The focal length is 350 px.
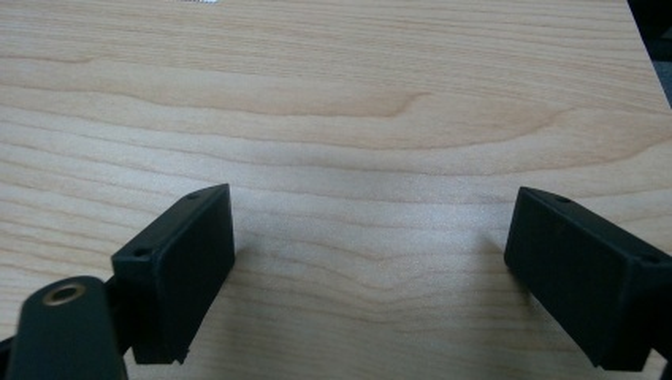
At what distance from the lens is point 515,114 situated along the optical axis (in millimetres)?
160

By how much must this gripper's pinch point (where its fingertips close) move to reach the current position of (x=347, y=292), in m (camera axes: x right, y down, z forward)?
(-0.004, 0.032, 0.018)

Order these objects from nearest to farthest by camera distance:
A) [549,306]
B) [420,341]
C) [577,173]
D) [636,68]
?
1. [549,306]
2. [420,341]
3. [577,173]
4. [636,68]

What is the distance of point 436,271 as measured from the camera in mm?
133

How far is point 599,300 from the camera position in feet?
0.24

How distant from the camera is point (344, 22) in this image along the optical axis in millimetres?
183

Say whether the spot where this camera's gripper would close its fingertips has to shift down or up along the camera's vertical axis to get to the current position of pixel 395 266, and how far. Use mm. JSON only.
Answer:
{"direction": "down", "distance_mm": 24}

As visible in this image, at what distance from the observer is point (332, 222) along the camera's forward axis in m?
0.14

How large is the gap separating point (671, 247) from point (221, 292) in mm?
179

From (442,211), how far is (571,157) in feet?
0.21

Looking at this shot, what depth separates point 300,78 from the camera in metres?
0.17

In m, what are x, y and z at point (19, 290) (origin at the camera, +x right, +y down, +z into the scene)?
(-0.123, 0.039, 0.133)

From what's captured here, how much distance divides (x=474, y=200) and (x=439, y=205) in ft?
0.05

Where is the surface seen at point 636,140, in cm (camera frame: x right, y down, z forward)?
(13.6, -2.2, 15.5)

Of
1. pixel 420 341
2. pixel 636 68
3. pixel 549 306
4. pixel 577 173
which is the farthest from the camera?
pixel 636 68

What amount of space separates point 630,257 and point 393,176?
0.296 ft

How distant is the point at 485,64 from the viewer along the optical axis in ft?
0.56

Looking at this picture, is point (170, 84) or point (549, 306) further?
point (170, 84)

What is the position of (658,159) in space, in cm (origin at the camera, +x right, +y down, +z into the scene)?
(14.2, -1.3, 15.1)

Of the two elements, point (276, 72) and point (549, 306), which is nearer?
point (549, 306)

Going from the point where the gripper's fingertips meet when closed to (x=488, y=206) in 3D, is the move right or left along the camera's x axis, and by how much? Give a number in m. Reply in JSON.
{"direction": "right", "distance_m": 0.055}

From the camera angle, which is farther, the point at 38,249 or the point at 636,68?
the point at 636,68

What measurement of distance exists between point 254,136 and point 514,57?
13.5 centimetres

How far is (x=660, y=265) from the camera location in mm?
65

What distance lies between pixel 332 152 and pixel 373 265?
5.2cm

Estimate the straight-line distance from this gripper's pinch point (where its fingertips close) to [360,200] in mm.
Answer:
32

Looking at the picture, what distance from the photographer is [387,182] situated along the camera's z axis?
147mm
